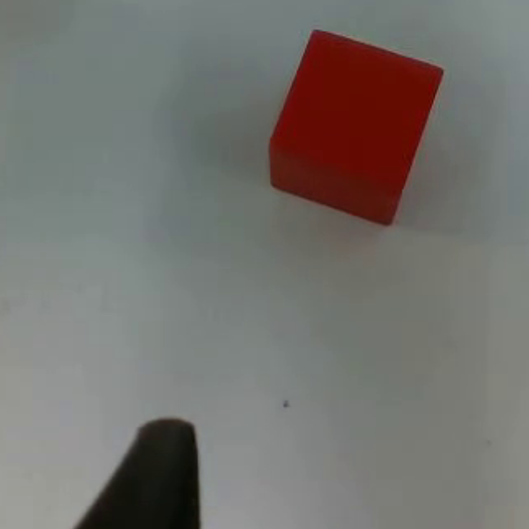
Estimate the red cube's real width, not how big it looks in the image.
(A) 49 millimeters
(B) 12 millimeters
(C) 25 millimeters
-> (A)
